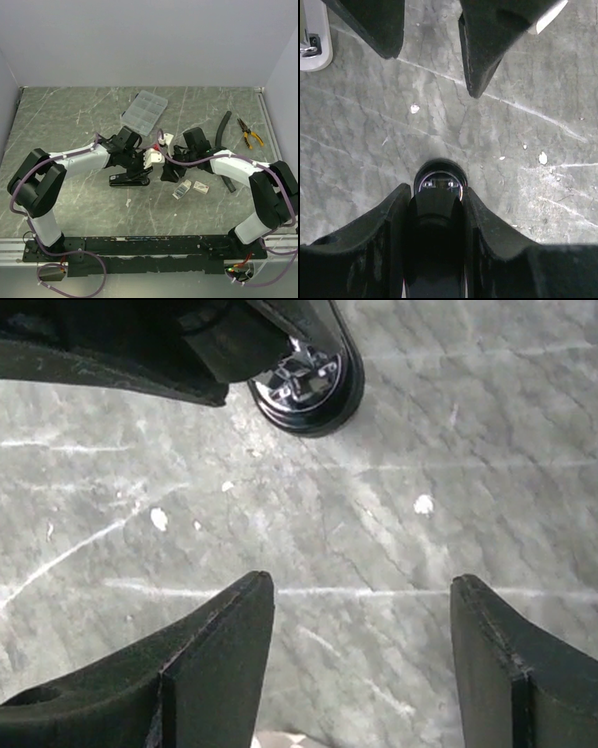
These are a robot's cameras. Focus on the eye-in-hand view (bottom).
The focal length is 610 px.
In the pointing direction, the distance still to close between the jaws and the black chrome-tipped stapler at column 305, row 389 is 67 mm.
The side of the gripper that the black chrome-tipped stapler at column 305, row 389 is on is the left.
